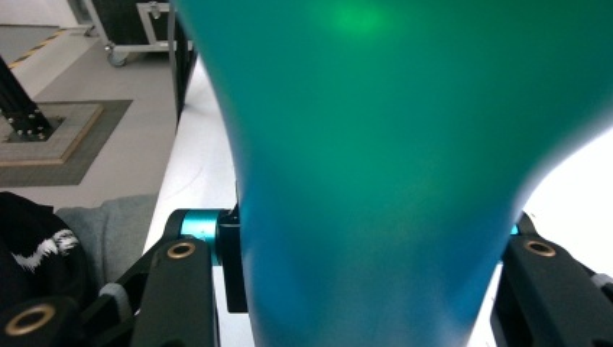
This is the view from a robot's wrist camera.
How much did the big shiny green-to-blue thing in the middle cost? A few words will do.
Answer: Can't tell from the photo.
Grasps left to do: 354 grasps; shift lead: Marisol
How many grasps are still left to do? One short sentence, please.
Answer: There are 354 grasps left to do.
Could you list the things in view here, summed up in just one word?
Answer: Equipment
distance from camera to the spot at column 188, row 125? Round it.
Answer: I'd estimate 34 centimetres.
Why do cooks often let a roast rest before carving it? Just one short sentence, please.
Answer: Resting helps the meat keep its juices when it's cut.
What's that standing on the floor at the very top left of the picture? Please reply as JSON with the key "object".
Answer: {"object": "black and silver equipment on a caster wheel"}
